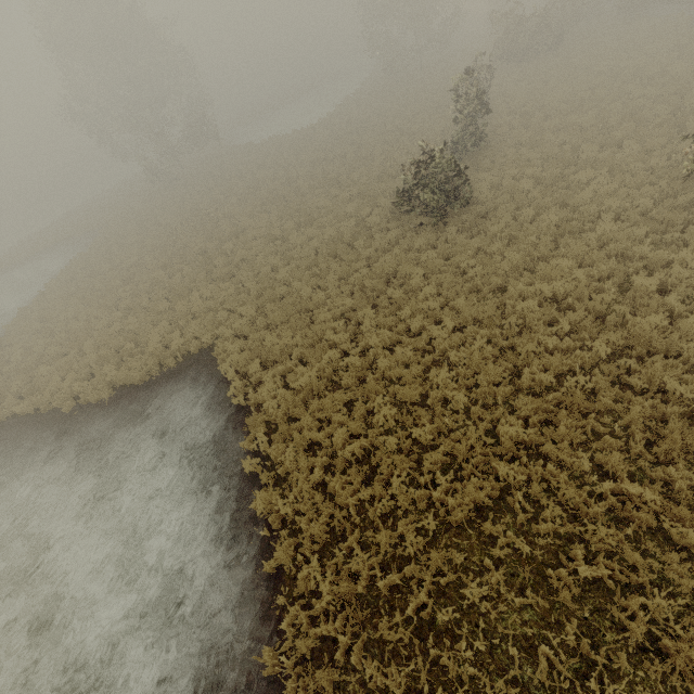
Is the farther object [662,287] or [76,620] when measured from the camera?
[662,287]

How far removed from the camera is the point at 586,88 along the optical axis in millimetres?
20672

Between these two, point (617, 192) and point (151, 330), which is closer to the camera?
point (617, 192)

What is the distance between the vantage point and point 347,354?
1131cm

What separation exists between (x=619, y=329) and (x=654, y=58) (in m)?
23.4

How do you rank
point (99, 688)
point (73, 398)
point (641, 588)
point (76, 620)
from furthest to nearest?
point (73, 398)
point (76, 620)
point (99, 688)
point (641, 588)

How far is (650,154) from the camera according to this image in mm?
13531

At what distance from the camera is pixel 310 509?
7.83m

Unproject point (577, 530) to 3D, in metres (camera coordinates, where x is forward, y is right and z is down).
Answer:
(5.95, 3.95, 3.15)

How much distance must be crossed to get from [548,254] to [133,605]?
14904 millimetres

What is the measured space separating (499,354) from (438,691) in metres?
7.11

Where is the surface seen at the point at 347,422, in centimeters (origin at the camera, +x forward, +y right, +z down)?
(917, 1, 199)

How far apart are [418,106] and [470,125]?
15.9 metres

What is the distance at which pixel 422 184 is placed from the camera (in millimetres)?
14453

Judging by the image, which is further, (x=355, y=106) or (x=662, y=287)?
(x=355, y=106)

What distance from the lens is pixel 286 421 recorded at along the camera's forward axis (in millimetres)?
10016

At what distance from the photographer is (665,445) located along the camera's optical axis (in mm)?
6215

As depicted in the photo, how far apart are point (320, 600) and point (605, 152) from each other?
61.3 ft

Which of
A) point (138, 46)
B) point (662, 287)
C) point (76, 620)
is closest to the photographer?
point (76, 620)

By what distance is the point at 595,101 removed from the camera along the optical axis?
18859 mm
